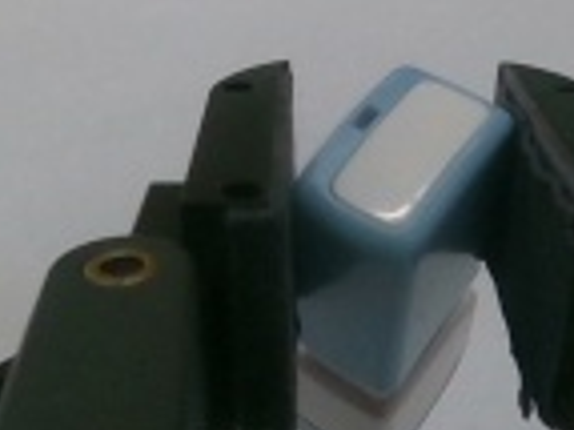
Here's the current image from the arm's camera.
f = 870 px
I'd like the distance from the camera to the small light-blue plastic stamp block at (391,267). Report lengths in mm.

96 millimeters

Determine whether the spot at (142,42) or the spot at (58,307) is closer to the camera.

the spot at (58,307)

Find the depth of the spot at (439,70). Report lengths in mm.

272 millimeters

